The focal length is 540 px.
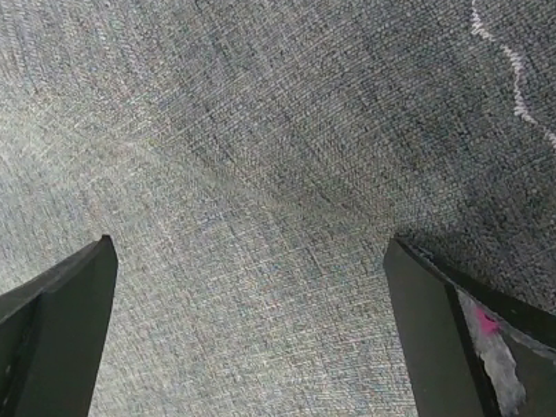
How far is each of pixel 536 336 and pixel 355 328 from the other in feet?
0.28

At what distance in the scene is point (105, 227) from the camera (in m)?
0.21

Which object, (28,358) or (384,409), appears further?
(384,409)

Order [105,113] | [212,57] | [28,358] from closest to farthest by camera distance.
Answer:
1. [28,358]
2. [212,57]
3. [105,113]

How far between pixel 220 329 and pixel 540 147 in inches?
4.65

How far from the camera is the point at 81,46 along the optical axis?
0.19 meters

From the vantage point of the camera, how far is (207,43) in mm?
164

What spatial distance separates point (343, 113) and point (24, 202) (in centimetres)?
15.1

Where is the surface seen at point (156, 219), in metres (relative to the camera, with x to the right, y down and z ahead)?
(-0.044, 0.004, 0.193)

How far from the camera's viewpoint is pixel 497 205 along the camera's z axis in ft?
0.45

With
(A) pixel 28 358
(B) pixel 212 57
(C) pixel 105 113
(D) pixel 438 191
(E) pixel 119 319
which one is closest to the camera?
(A) pixel 28 358

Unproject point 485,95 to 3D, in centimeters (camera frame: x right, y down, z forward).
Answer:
(5.0, -2.8, 13.1)

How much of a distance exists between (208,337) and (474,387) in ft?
0.38

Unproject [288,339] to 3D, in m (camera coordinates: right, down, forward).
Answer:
(0.003, 0.043, 0.179)

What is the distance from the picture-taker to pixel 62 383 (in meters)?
0.11

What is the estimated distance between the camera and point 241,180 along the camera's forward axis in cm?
17.1

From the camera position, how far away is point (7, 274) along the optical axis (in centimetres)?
24.6

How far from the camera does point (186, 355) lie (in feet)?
0.67

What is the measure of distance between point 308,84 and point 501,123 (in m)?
0.05

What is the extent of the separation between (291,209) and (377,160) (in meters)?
0.03

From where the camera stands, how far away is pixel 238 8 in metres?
0.16

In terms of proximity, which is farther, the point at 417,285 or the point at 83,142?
the point at 83,142

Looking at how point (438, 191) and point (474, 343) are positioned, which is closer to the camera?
point (474, 343)
